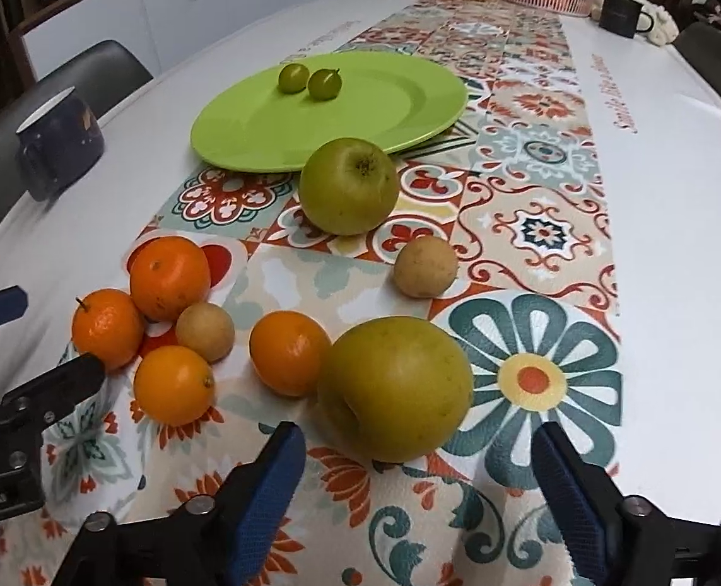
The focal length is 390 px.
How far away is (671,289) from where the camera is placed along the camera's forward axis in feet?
0.537

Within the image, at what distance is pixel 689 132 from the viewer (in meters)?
0.279

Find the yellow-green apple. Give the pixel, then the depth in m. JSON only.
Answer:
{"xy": [397, 388], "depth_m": 0.104}

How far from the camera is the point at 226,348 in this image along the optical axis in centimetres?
16.1

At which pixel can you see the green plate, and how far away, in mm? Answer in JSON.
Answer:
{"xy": [262, 139], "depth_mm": 271}

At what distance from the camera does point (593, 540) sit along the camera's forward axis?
0.058m

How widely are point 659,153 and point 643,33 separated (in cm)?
64.3

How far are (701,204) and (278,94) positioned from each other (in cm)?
37.0

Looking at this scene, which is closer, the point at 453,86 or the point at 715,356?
the point at 715,356

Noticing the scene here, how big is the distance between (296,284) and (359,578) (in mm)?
132

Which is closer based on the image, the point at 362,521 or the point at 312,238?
the point at 362,521

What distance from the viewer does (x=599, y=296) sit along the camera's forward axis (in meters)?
0.166

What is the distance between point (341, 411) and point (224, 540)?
2.28 inches

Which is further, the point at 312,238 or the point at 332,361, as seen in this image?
the point at 312,238

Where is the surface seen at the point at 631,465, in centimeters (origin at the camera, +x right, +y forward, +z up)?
(10.6, 11.6, -6.8)

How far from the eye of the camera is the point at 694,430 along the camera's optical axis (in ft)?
0.385

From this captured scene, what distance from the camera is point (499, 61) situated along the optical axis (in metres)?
0.366

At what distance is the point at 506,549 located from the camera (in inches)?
4.20

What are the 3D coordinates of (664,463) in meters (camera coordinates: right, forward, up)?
(0.123, 0.112, -0.070)
